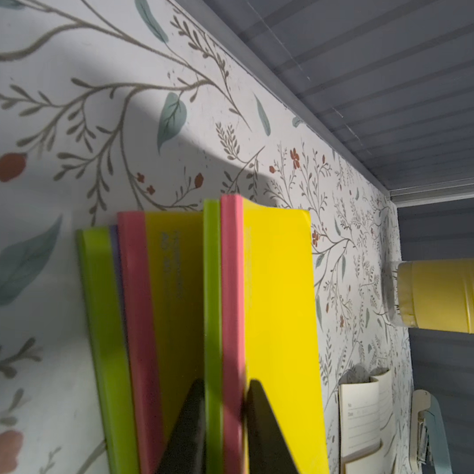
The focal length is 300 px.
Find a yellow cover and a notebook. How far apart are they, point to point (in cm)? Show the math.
Yellow cover: pixel (169, 262), depth ~ 11.5 cm
Notebook: pixel (99, 240), depth ~ 10.6 cm
Gap in the image plane ~ 2.5 cm
Depth gap = 11.5 - 10.6 = 0.9 cm
Total distance = sqrt(gap in the image plane**2 + depth gap**2) = sqrt(2.5**2 + 0.9**2) = 2.7 cm
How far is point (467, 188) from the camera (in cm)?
70.4
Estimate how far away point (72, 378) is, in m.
0.101
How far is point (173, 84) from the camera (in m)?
0.154
